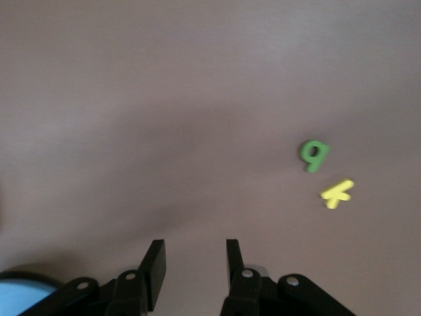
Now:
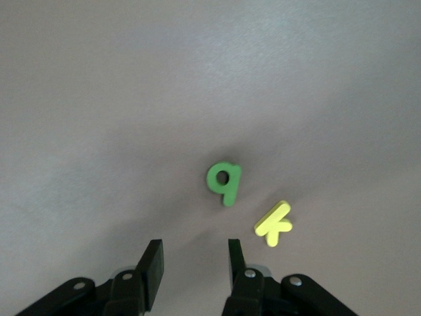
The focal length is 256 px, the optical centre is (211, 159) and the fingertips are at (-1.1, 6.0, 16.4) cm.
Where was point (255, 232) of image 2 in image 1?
[320, 195]
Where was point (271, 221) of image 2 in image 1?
[334, 191]
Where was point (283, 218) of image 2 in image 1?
[345, 191]
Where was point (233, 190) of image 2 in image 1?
[319, 161]
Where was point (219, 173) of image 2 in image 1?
[311, 147]
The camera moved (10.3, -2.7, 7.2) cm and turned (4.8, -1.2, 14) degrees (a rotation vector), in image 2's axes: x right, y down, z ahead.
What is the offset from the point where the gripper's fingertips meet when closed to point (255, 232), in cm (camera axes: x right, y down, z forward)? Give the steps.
Match in image 1: (320, 195)
Lens distortion: small
Without the rotation = (320, 195) rotated by (-4.8, 1.2, -14) degrees = (336, 189)
Shift in x = 336 - 255 = 81 px
Pixels from centre = 336 - 211 = 125 px
Depth = (focal length × move right - pixels from centre × move ahead) / shift = (256 × 10.3 - 125 × 7.2) / 81 = (2636.8 - 900) / 81 = 1736.8 / 81 = 21.4 cm
Right of the camera = (x - centre x) × depth / focal length = (255 - 211) × 21.4 / 256 = 3.7 cm
Down from the camera = (y - centre y) × depth / focal length = (232 - 159) × 21.4 / 256 = 6.1 cm
Offset = (right, down, depth) - fingertips = (3.7, 6.1, 21.4) - (-1.1, 6.0, 16.4) = (4.8, 0.1, 5.0) cm
Between the fingers? no
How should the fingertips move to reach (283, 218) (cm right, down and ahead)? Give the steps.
Match in image 1: (345, 191)
Lens distortion: small
Without the rotation = (345, 191) rotated by (-4.8, 1.2, -14) degrees = (360, 178)
Shift in x = 360 - 283 = 77 px
Pixels from centre = 360 - 211 = 149 px
Depth = (focal length × move right - pixels from centre × move ahead) / shift = (256 × 10.3 - 149 × 7.2) / 77 = (2636.8 - 1072.8) / 77 = 1564 / 77 = 20.3 cm
Right of the camera = (x - centre x) × depth / focal length = (283 - 211) × 20.3 / 256 = 5.7 cm
Down from the camera = (y - centre y) × depth / focal length = (218 - 159) × 20.3 / 256 = 4.7 cm
Offset = (right, down, depth) - fingertips = (5.7, 4.7, 20.3) - (-1.1, 6.0, 16.4) = (6.8, -1.3, 3.9) cm
Between the fingers? no
